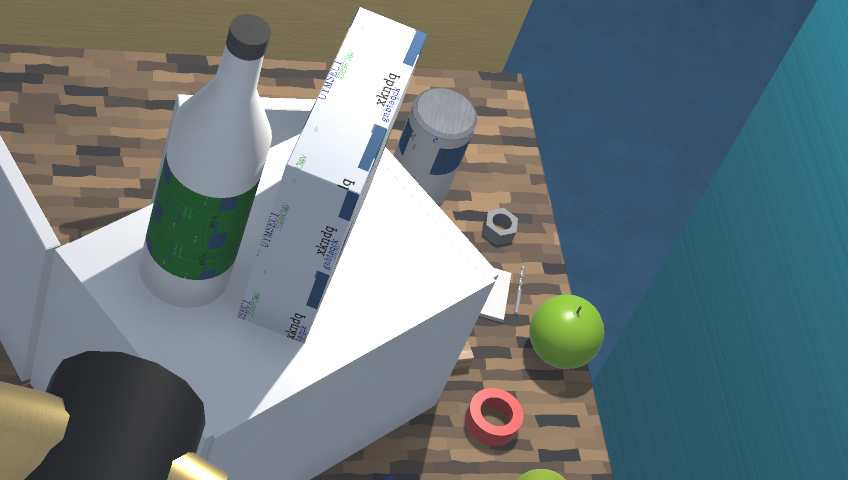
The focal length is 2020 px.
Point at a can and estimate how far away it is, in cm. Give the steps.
Position in the image: (436, 139)
Edge pixels: (403, 129), (463, 155)
Size in pixels = sqrt((463 - 403)**2 + (155 - 129)**2) = 65 px
True size ~ 6.5 cm
Depth = focal length * true size / size in pixels = 2020 * 6.5 / 65 = 202.0 cm
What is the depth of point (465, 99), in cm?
200.5
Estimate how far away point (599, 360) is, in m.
3.04
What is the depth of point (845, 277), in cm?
212.9
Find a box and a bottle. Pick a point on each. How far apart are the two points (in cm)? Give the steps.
Box: pixel (330, 174), depth ~ 152.3 cm
Bottle: pixel (210, 176), depth ~ 153.3 cm
Difference across the image ~ 9.1 cm
Depth difference = 153.3 - 152.3 = 1.0 cm
Distance = sqrt(difference across the image**2 + depth difference**2) = sqrt(9.1**2 + 1.0**2) = 9.2 cm
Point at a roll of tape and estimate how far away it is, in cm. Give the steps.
Position in the image: (499, 404)
Edge pixels: (469, 404), (518, 429)
Size in pixels = sqrt((518 - 469)**2 + (429 - 404)**2) = 55 px
True size ~ 5.2 cm
Depth = focal length * true size / size in pixels = 2020 * 5.2 / 55 = 191.0 cm
